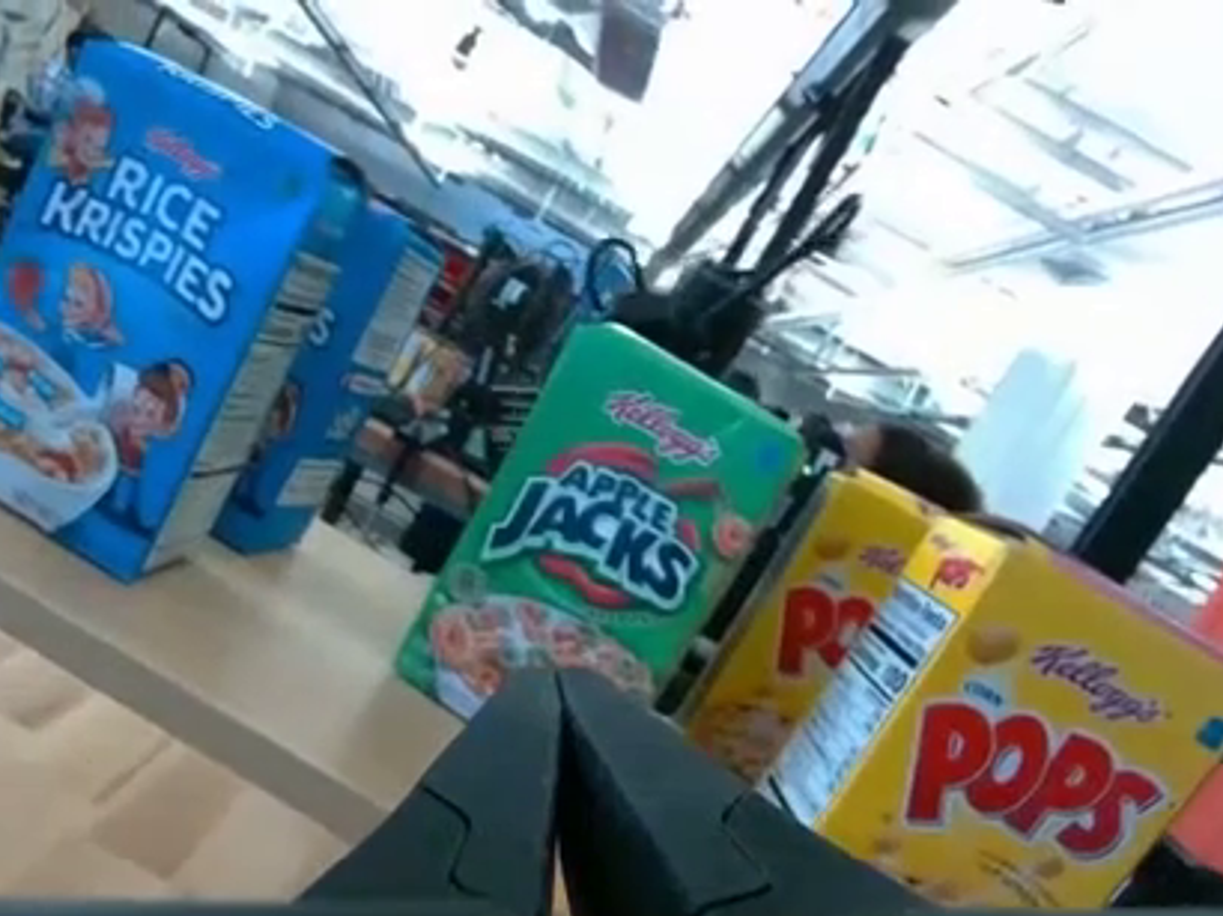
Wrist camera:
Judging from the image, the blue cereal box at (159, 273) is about 123 millimetres long.
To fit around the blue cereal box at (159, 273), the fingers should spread 80 millimetres.
